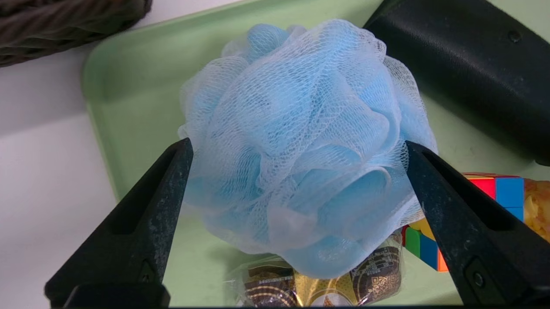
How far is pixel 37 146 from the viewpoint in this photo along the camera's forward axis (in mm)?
211

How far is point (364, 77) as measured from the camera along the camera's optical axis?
4.45 inches

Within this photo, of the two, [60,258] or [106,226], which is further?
[60,258]

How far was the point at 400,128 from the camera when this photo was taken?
123 millimetres

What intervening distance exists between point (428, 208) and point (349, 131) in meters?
0.04

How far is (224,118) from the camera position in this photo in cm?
11.1

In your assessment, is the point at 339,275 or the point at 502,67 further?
the point at 502,67

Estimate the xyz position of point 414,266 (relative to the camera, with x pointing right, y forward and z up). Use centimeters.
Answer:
(11.2, 22.3, -9.0)

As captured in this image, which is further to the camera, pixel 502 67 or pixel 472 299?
pixel 502 67

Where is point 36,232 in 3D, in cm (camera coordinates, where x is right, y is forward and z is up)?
(-18.2, 21.1, -6.0)

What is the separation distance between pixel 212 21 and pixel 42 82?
13.7 cm

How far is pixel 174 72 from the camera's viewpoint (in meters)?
0.21

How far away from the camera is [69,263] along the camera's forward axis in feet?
0.21

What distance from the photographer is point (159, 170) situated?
99 millimetres

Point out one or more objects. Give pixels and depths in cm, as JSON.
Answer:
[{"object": "blue bath pouf", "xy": [301, 142], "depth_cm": 10.6}]

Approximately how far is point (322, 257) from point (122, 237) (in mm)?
81

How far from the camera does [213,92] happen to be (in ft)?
0.39
